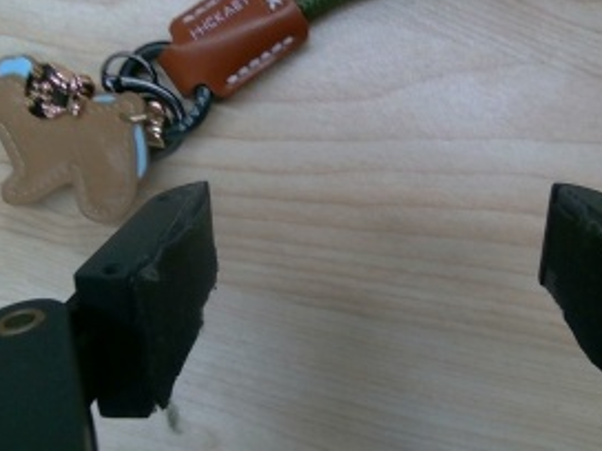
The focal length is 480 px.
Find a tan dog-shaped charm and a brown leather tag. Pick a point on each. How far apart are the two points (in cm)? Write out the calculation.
Tan dog-shaped charm: at (78, 149), depth ~ 13.0 cm
Brown leather tag: at (242, 29), depth ~ 12.7 cm
Difference across the image ~ 5.5 cm
Depth difference = 13.0 - 12.7 = 0.3 cm
Total distance = sqrt(difference across the image**2 + depth difference**2) = sqrt(5.5**2 + 0.3**2) = 5.5 cm
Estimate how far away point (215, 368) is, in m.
0.14
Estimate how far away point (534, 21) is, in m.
0.14
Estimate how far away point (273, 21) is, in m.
0.13
